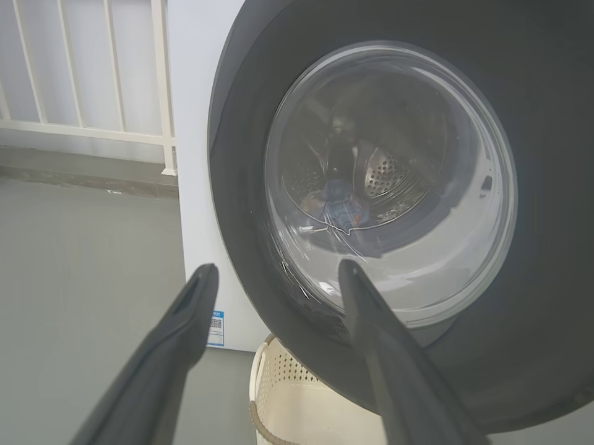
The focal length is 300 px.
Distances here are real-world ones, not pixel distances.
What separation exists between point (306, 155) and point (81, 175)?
1120mm

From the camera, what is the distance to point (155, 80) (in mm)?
1031

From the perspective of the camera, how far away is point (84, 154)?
126.5 cm

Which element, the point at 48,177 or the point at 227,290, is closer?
the point at 227,290

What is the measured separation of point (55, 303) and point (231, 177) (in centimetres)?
61.7

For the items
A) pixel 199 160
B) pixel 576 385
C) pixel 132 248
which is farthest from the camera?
pixel 132 248

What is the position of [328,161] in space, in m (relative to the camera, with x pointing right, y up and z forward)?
(0.048, 0.093, 0.460)

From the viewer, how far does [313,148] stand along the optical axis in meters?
0.448

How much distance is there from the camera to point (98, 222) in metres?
1.044

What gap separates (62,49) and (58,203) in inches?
22.42

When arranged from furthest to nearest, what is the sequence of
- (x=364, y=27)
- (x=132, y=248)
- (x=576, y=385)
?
(x=132, y=248), (x=364, y=27), (x=576, y=385)

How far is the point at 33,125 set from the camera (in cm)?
110.8

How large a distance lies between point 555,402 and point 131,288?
0.835m

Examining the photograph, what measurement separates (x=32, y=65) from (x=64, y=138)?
0.303 metres

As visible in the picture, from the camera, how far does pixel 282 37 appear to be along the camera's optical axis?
0.337 meters

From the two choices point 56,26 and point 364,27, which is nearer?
point 364,27

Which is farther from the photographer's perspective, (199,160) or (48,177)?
(48,177)

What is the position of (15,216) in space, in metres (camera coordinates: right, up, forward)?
(-0.998, 0.020, 1.007)

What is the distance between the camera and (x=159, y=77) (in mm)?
1005

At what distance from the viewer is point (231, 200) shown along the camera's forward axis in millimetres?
439

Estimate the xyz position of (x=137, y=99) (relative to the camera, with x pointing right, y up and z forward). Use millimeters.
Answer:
(-586, 453, 1065)

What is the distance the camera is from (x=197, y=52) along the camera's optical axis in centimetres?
36.8

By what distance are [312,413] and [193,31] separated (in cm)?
63.4
